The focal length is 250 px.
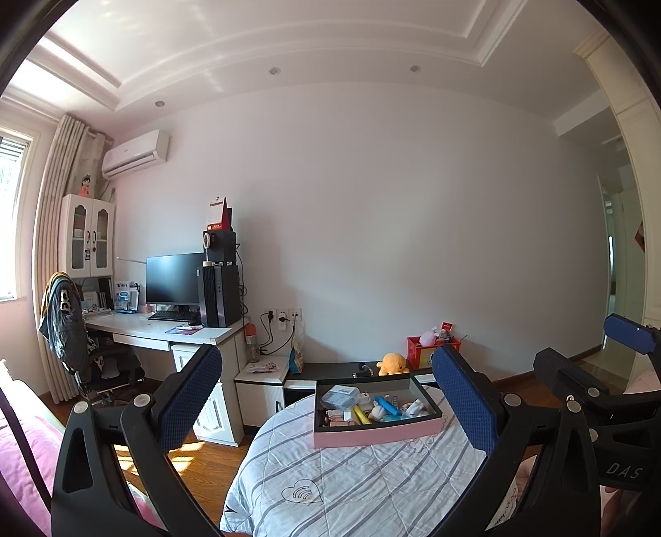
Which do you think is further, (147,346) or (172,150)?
(172,150)

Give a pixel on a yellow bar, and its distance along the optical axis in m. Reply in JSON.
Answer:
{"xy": [362, 414], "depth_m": 0.513}

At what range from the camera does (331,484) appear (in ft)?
1.08

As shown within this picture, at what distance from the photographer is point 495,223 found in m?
1.65

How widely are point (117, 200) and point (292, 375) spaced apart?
2296 millimetres

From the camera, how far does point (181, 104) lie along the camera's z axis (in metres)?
1.67

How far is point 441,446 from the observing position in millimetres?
397

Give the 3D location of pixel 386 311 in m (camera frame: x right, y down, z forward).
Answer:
(0.420, 0.270, 1.688)

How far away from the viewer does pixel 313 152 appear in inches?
67.20

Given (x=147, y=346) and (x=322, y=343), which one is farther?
(x=322, y=343)

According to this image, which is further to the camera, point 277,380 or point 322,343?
point 322,343

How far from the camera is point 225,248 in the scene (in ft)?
4.84

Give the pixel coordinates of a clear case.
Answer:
(340, 395)

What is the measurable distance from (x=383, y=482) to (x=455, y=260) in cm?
164.6

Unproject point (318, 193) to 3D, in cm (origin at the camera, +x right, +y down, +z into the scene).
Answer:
(-4.5, -54.4, 170.5)

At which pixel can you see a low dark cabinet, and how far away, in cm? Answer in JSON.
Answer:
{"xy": [331, 370], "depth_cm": 156.7}

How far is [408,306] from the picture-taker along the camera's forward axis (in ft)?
5.52

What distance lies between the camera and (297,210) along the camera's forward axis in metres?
1.71

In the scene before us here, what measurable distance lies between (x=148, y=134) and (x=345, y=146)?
5.702 feet

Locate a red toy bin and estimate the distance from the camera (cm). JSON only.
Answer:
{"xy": [426, 351], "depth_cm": 147.0}

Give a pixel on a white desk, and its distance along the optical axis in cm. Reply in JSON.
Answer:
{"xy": [161, 330], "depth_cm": 129.2}

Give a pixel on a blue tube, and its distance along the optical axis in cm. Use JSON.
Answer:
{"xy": [388, 406], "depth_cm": 51.8}

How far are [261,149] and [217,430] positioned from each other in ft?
6.38
